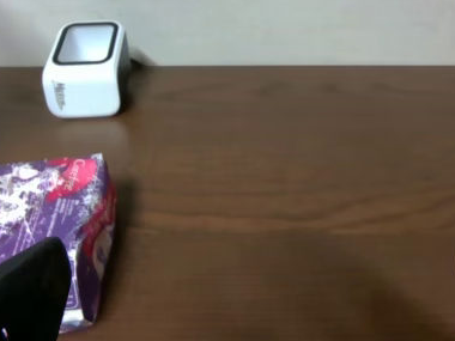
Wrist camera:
### The purple package at [8, 205] sits on which side of the fingers, left or right?
Left

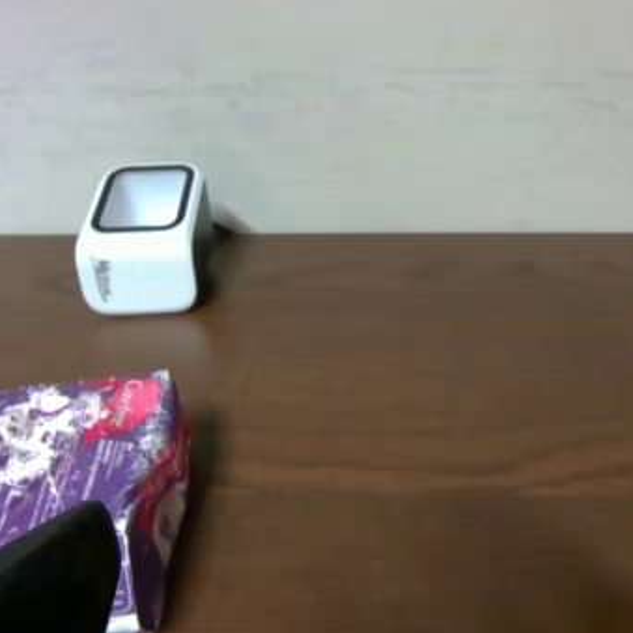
### The purple package at [23, 450] sits on which side of the fingers, left or right?
Left

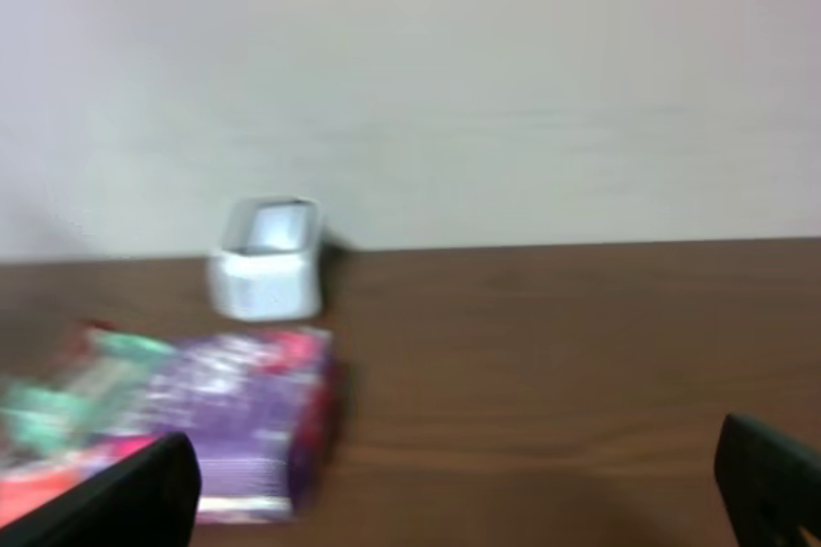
### The purple package at [240, 393] sits on which side of the fingers, left or right?
Left

